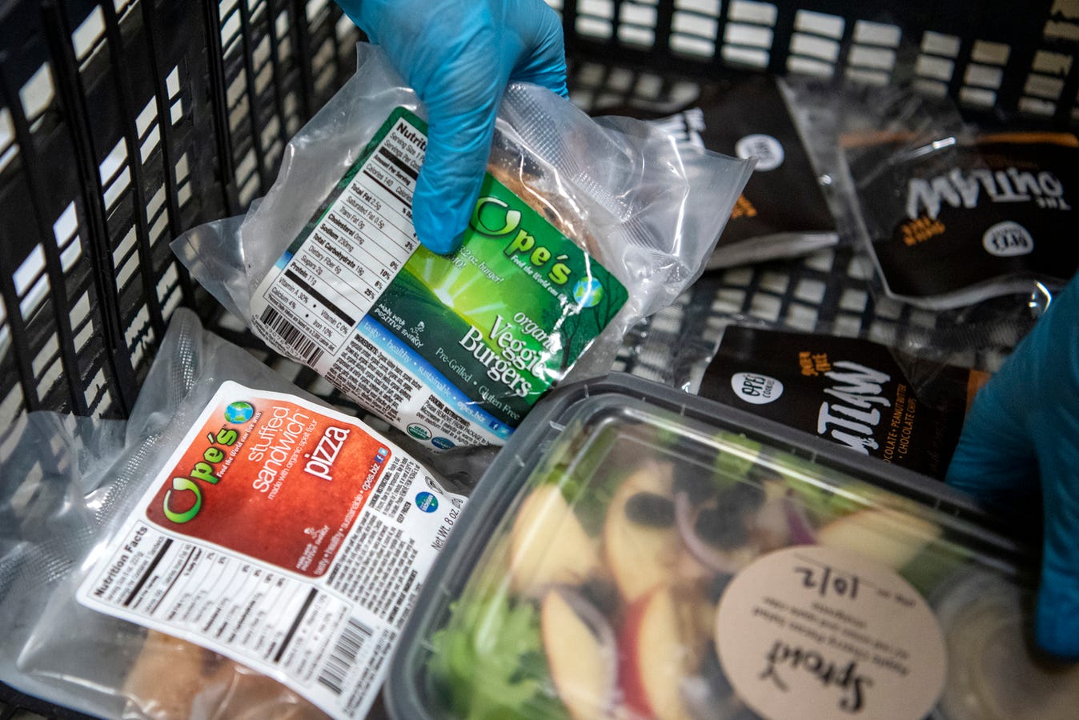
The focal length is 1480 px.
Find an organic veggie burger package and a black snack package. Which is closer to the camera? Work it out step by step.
Organic veggie burger package: at (507, 273), depth ~ 62.9 cm
Black snack package: at (843, 393), depth ~ 69.9 cm
Compare the depths: 62.9 < 69.9
Closer to the camera: organic veggie burger package
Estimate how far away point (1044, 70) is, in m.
0.805
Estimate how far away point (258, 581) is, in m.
0.584
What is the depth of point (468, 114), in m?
0.614
